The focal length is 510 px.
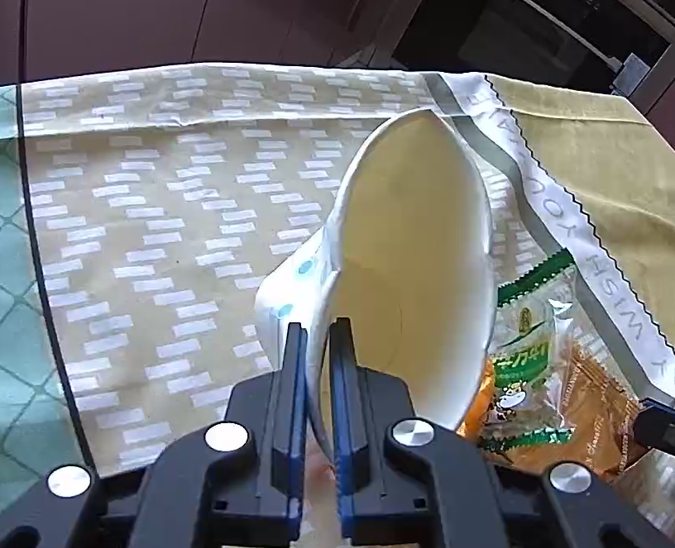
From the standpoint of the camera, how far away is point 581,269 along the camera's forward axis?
0.307 meters

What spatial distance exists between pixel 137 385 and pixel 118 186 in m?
0.089

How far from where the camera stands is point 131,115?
22.0cm

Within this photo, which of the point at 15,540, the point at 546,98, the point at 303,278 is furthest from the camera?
the point at 546,98

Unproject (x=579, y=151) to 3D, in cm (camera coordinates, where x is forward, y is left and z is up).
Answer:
(41.0, -21.7, 10.3)

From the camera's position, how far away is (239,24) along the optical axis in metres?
0.826

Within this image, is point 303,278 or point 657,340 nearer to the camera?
point 303,278

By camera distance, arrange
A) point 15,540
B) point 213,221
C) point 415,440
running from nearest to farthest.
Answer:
point 15,540 < point 415,440 < point 213,221

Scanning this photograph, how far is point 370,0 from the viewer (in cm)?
131.9

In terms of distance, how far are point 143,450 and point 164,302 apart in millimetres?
58

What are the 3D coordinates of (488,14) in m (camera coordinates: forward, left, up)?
(1.420, -0.492, 0.809)

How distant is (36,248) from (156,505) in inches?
5.65

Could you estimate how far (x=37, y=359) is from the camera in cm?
15.0

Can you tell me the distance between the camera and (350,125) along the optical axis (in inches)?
11.40

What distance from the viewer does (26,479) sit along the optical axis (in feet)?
0.418

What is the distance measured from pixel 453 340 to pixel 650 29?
1.583m

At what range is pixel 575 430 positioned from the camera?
7.97 inches

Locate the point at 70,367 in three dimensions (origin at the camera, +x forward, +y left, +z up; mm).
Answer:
(155, 89, -34)

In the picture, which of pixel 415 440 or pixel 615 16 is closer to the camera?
pixel 415 440

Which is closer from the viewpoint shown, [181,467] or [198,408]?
[181,467]

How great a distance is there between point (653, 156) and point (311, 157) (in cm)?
45.2

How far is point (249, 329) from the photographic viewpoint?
0.193 metres

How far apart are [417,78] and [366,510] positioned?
13.00 inches
